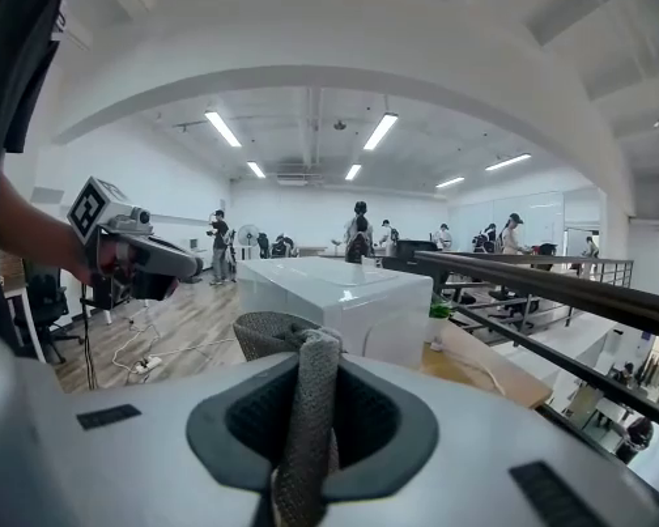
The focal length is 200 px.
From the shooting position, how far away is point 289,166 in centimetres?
562.7

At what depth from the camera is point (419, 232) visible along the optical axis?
6.11m

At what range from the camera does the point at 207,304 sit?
278.2cm

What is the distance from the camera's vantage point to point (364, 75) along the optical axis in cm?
96.1

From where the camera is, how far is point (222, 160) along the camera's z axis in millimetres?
4627

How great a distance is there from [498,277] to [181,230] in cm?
524.4

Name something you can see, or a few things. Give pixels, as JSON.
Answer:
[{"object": "grey cloth", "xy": [304, 447]}]

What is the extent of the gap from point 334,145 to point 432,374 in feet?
18.26

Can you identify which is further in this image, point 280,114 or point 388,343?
point 280,114

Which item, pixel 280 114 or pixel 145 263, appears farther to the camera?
pixel 280 114

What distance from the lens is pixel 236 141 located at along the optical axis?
119.88 inches

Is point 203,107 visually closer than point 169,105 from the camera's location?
No

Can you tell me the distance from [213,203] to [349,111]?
14.349ft

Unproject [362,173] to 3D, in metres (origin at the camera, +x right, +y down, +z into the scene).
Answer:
(1.069, -2.844, 5.845)

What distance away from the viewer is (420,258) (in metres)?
1.23

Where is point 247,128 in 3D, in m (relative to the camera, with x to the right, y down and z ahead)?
(-1.759, -2.917, 3.552)

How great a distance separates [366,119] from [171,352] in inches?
196.01

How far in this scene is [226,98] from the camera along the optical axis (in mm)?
2467
